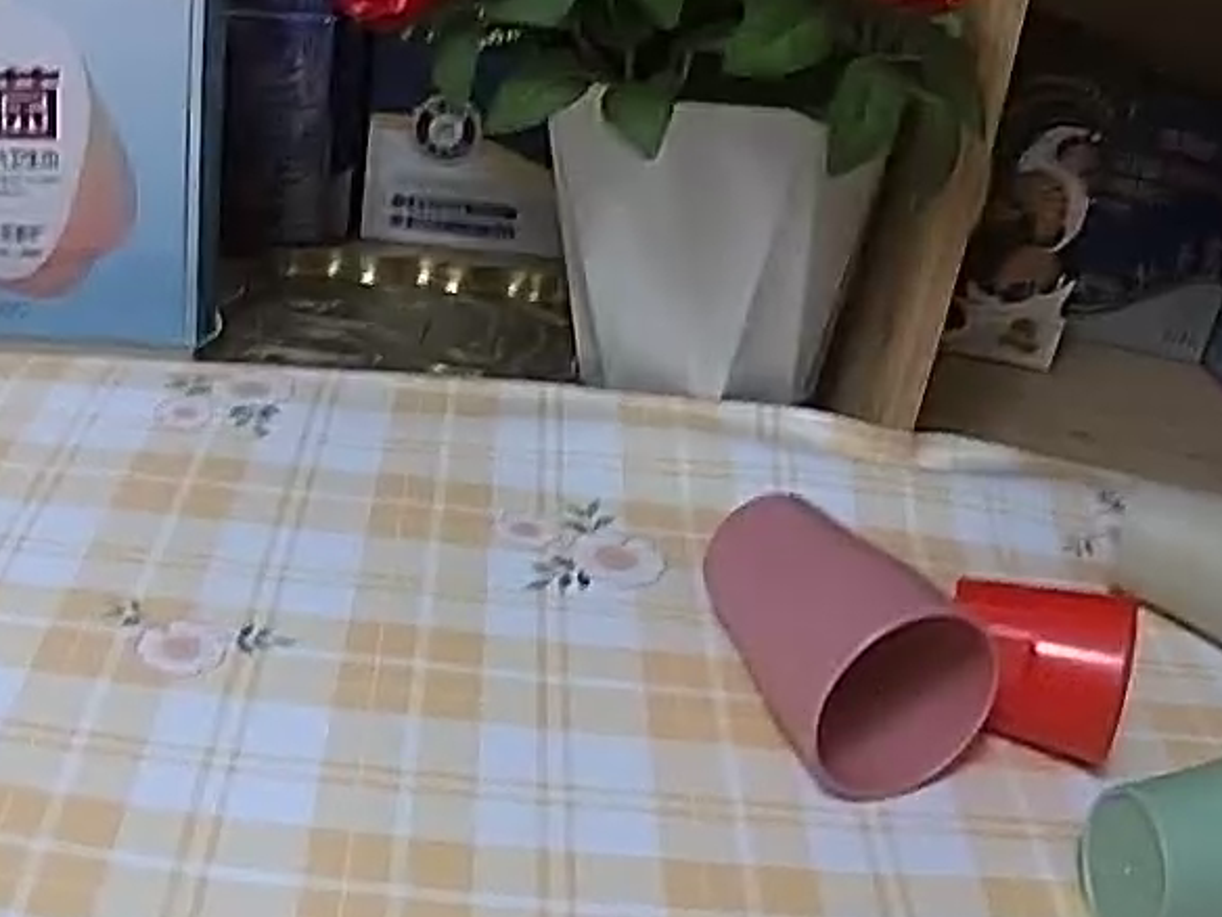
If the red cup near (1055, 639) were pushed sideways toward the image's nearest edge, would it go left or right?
right
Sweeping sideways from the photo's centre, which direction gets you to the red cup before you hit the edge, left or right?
right
